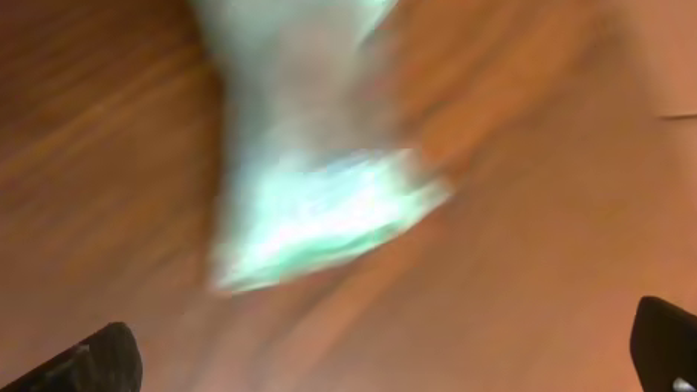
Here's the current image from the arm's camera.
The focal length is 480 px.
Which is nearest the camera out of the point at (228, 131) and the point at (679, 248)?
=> The point at (228, 131).
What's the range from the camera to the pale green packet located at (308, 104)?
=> 18.7 centimeters.
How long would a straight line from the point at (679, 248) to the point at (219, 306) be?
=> 27.3 centimeters.
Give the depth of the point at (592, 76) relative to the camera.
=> 25.2 centimeters.
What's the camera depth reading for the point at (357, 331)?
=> 19.8 centimeters.
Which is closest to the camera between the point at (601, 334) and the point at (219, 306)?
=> The point at (219, 306).
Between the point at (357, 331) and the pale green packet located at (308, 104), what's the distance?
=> 9.3 centimeters.
